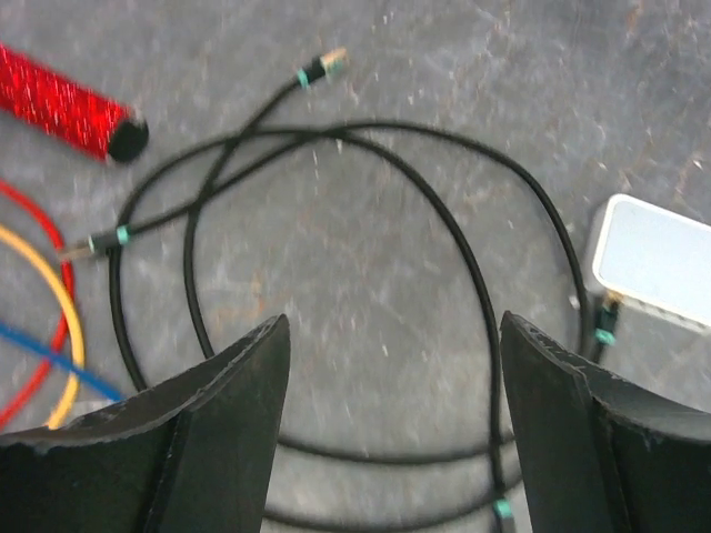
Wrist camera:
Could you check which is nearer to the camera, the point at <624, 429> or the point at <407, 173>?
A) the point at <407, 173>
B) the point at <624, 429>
B) the point at <624, 429>

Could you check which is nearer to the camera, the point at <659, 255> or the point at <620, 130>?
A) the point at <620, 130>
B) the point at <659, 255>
B) the point at <659, 255>

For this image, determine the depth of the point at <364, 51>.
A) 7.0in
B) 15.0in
B) 15.0in

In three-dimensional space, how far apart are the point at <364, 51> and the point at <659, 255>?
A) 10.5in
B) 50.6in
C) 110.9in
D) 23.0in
A) 10.5in

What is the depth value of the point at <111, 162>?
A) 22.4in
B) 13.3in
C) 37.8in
B) 13.3in

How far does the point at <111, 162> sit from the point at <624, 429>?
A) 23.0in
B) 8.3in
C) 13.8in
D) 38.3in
C) 13.8in

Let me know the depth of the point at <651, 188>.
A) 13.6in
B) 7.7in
A) 13.6in

